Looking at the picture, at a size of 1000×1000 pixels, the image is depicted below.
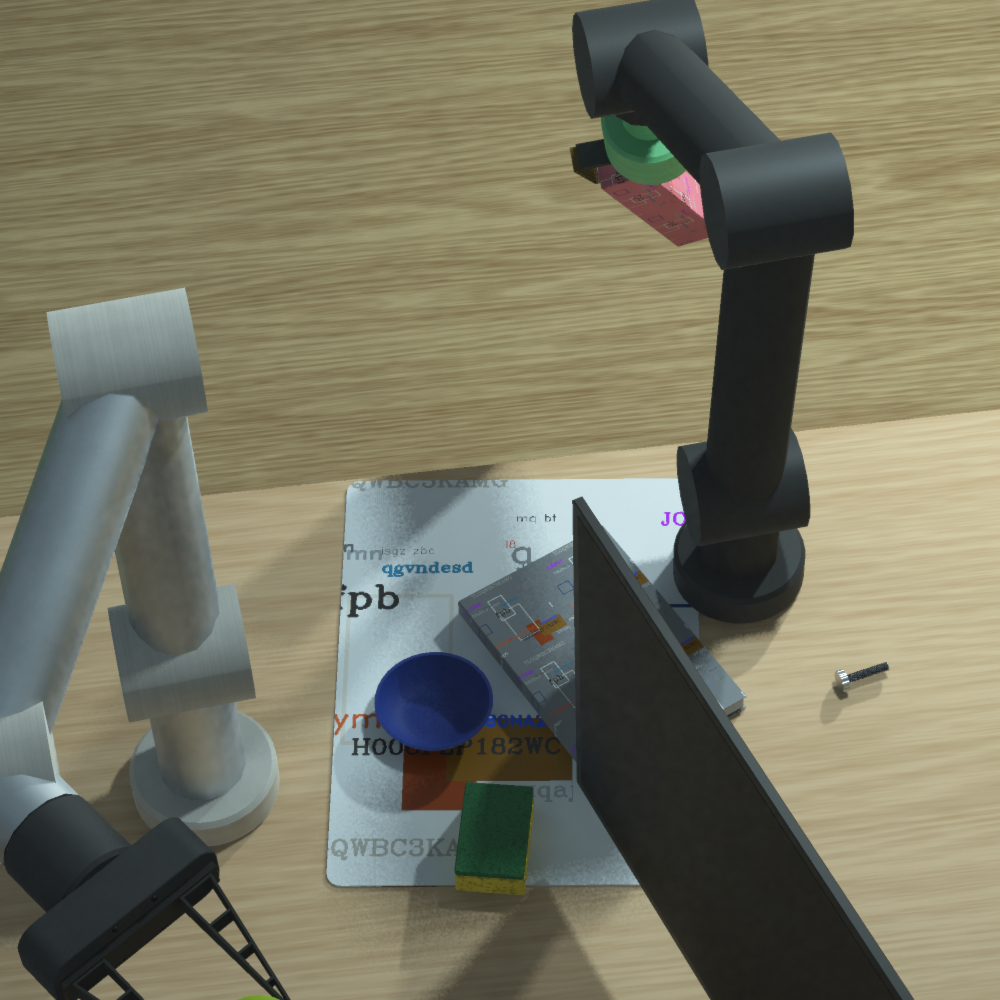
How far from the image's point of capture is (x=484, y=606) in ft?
8.920

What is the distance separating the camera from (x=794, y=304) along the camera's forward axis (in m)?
2.380

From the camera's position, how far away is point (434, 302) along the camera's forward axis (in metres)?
4.006

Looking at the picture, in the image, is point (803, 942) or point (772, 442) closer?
point (803, 942)

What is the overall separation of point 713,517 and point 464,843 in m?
0.342

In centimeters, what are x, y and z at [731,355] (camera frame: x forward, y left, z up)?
(244.7, -18.1, 11.3)

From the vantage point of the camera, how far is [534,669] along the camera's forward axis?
8.780 ft

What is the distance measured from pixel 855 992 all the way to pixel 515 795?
1.899 feet

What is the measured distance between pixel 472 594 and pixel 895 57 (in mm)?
1765

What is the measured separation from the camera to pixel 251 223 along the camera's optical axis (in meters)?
4.100

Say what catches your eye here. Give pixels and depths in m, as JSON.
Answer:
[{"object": "bolt", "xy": [858, 675], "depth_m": 2.671}]

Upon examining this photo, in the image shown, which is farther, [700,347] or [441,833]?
[700,347]

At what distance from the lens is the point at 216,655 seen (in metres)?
2.439

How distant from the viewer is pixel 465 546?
9.124ft

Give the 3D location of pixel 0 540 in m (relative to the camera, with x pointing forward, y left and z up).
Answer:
(2.802, 0.446, -0.036)

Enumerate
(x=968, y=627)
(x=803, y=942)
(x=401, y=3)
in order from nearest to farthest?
(x=803, y=942), (x=968, y=627), (x=401, y=3)

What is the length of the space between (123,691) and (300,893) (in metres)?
0.255

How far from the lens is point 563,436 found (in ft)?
12.677
